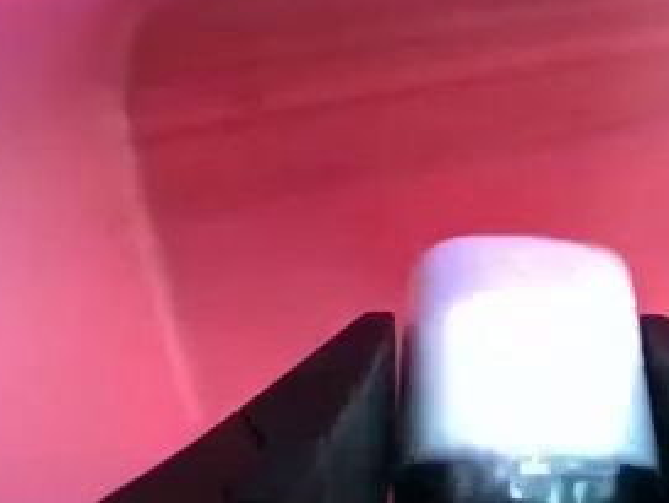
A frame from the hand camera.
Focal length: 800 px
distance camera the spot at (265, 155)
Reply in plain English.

Relative to the camera, the spot at (265, 155) sits at a depth of 0.116 m.

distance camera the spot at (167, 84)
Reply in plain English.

Relative to the camera, the spot at (167, 84) sits at a depth of 0.111 m.

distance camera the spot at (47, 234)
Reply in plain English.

Relative to the camera, the spot at (47, 234) sits at a depth of 0.119 m.

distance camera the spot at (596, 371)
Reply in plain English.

Relative to the camera, the spot at (596, 371) sits at a depth of 0.086 m.

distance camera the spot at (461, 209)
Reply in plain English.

Relative to the camera, the spot at (461, 209) sits at a depth of 0.120 m.

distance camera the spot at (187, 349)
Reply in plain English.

Relative to the camera, the spot at (187, 349) sits at a depth of 0.128 m.

